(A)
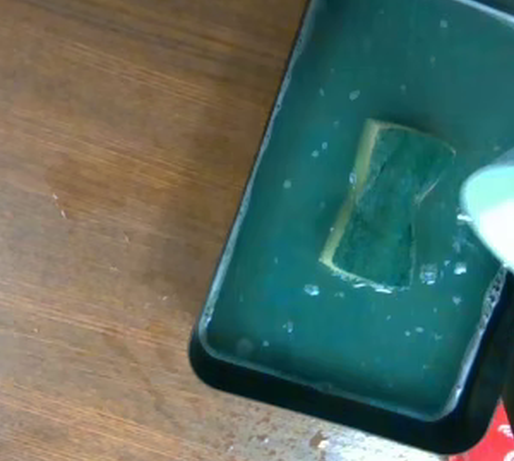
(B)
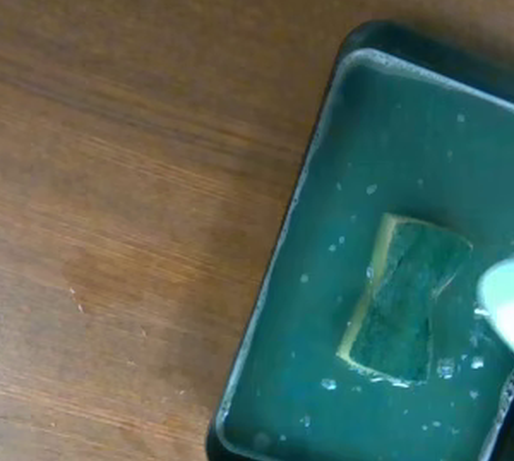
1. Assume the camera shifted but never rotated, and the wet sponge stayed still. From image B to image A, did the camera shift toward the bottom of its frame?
yes
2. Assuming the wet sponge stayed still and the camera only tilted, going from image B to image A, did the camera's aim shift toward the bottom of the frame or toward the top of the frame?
toward the bottom of the frame
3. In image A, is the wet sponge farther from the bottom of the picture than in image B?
yes
